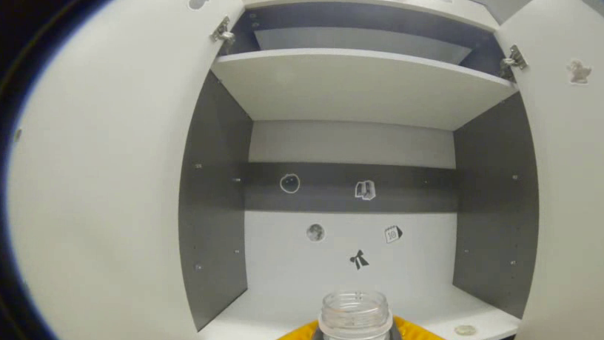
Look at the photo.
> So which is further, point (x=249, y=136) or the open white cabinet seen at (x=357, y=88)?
Point (x=249, y=136).
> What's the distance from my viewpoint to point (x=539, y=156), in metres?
0.209 metres.
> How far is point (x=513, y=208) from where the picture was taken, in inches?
10.5 inches.
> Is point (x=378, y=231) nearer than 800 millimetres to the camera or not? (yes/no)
Yes.
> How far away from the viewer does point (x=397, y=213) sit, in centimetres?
49.1 centimetres.
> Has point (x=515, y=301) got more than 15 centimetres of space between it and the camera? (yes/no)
Yes.
